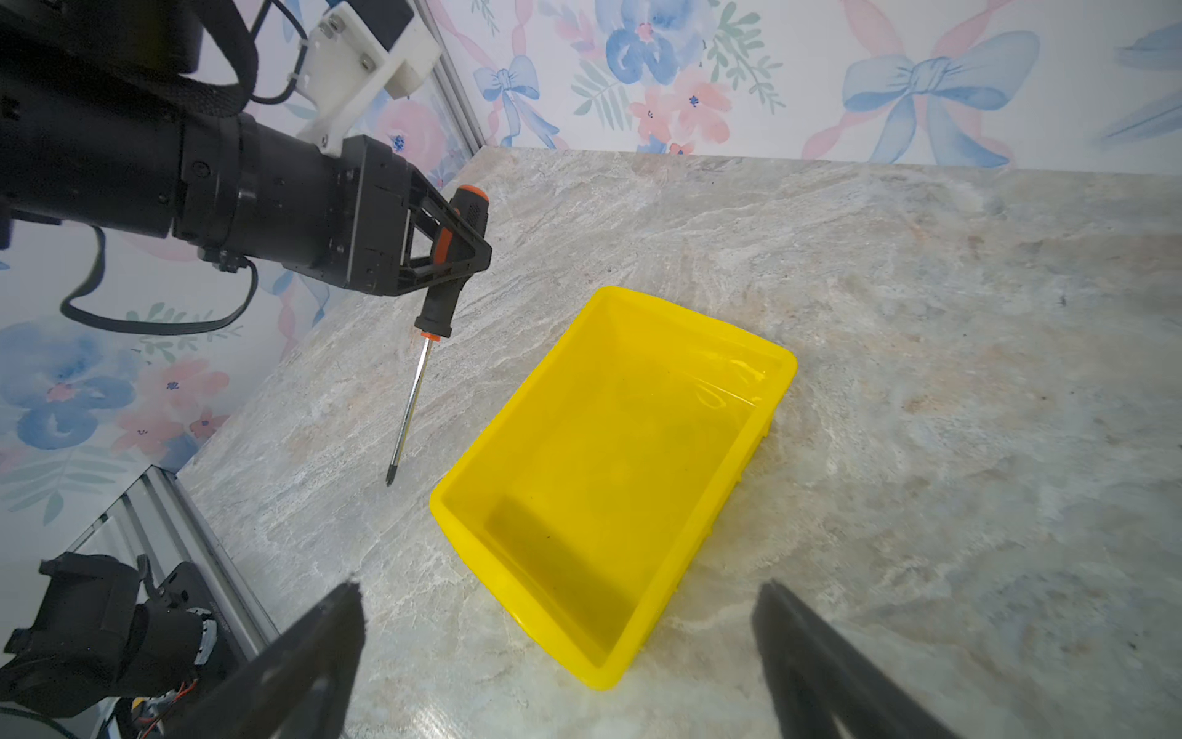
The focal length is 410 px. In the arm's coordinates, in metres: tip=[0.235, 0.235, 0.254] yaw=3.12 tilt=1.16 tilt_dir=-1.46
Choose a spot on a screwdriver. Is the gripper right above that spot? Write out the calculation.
Screwdriver: at (470, 201)
Going straight down, the gripper lands at: (668, 678)
Gap right in the picture ≈ -0.068 m
Gap up in the picture ≈ 0.231 m
Picture right, in the arm's axes = (cos(yaw), sin(yaw)) = (cos(3.12), sin(3.12)) = (-1.000, 0.022)
Picture up, in the arm's axes = (-sin(yaw), cos(yaw)) = (-0.022, -1.000)
Move = gap right * picture right + gap up * picture up = -0.068 * (-1.000, 0.022) + 0.231 * (-0.022, -1.000) = (0.063, -0.232) m
Target = tip + move = (0.235, 0.235) + (0.063, -0.232) = (0.298, 0.003) m
Distance to move = sqrt(0.063^2 + (-0.232)^2) = 0.240 m
Lined up (within 0.02 m)? 0.240 >= 0.02, so no
